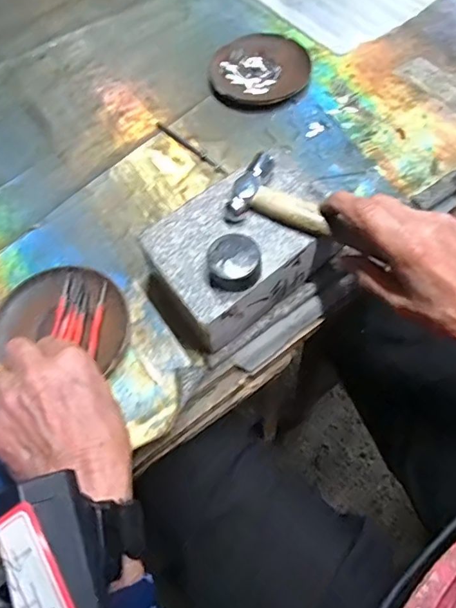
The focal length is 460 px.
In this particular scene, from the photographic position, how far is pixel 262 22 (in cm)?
54.8

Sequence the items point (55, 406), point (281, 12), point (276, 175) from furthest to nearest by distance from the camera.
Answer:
point (281, 12) > point (276, 175) > point (55, 406)

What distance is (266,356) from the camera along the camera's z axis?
15.18 inches

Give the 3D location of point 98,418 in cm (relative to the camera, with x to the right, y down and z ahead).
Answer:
(-7.6, 6.6, 28.3)

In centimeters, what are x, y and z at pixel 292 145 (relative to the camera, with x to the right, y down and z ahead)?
(6.7, -16.7, 46.1)

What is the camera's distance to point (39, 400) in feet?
0.918

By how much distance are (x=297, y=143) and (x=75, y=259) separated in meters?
0.251

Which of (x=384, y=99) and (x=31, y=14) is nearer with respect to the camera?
(x=384, y=99)

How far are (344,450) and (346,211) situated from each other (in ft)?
2.133

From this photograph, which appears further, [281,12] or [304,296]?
[281,12]

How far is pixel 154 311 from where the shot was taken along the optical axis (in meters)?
0.396

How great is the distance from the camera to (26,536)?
0.208m

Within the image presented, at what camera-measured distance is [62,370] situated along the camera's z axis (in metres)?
0.286

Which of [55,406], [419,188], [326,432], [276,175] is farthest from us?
[326,432]

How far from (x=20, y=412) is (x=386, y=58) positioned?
516mm

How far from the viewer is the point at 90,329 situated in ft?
1.241

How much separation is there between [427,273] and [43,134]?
438 mm

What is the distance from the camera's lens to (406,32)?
52.8 centimetres

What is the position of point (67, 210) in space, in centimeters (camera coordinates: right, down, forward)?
(-16.0, -9.5, 45.3)

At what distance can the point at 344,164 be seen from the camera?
1.462 feet

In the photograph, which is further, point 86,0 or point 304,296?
point 86,0

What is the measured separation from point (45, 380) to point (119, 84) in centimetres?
39.0

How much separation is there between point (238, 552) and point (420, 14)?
0.616 m
